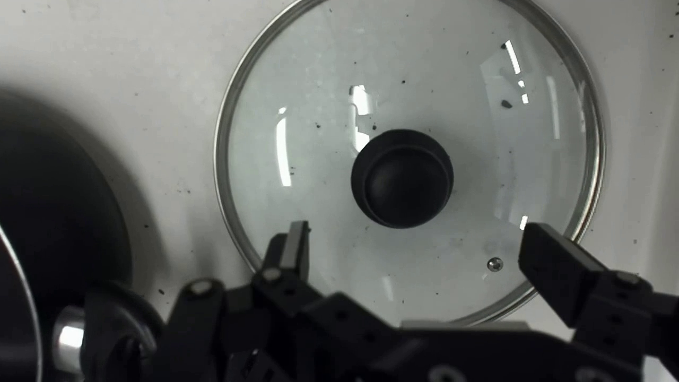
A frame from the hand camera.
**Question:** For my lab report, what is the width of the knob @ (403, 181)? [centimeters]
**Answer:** 5.8 cm.

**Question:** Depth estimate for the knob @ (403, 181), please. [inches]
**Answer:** 8.3 in.

